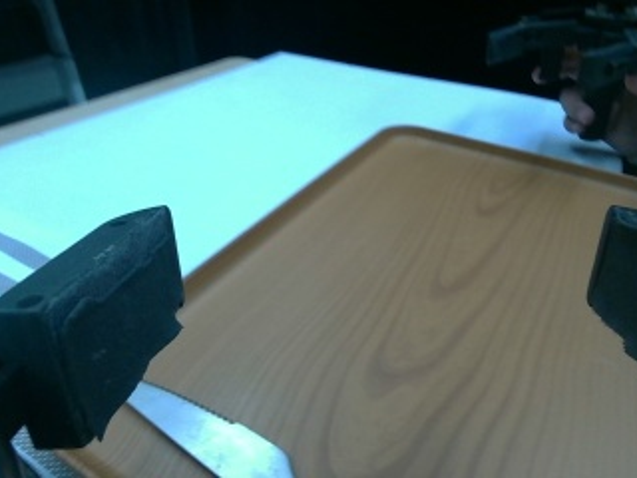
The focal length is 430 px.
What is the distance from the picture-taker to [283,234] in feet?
0.969

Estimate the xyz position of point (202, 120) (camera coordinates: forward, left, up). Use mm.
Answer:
(472, 123, 126)

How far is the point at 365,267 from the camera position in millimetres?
267

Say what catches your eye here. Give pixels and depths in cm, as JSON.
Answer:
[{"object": "knife blade", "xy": [215, 439], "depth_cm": 17.9}]

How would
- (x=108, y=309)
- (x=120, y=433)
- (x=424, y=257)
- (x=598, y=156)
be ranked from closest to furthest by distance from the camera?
(x=108, y=309) < (x=120, y=433) < (x=424, y=257) < (x=598, y=156)

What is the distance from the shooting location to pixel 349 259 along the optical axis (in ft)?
0.895

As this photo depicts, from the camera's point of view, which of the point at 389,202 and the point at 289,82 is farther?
the point at 289,82

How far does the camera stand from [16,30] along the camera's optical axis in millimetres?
1465

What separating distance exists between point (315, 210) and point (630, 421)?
0.733 feet

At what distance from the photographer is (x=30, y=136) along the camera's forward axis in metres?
0.436

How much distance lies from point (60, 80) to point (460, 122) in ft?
5.211

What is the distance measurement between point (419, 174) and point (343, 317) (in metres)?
0.182

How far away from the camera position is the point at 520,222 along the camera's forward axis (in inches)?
12.09

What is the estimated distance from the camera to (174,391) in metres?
0.198

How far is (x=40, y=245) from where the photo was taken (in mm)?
291

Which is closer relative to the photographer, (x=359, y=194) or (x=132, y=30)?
(x=359, y=194)

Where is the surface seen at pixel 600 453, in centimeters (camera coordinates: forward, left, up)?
(16.9, -11.7, -8.9)
